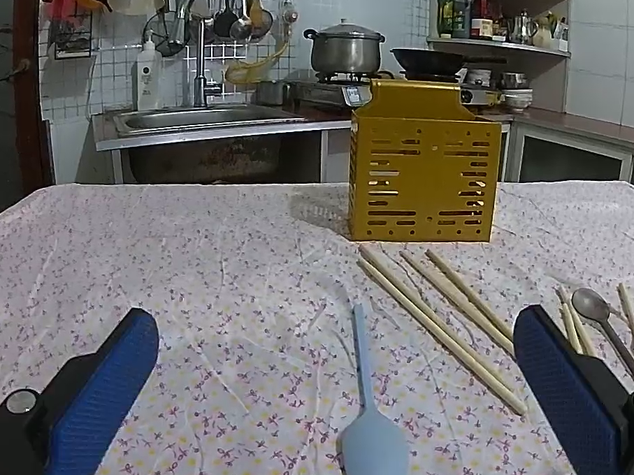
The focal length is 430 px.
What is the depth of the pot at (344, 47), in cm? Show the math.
Physical size ≈ 23.7 cm
Edges: (311, 51), (380, 51)
Apparent size = 380 - 311 = 69 px
Depth = focal length · physical size / apparent size = 430 · 23.7 / 69 = 147.7 cm
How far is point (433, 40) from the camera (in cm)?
204.0
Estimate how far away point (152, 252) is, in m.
0.390
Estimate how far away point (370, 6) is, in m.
1.833
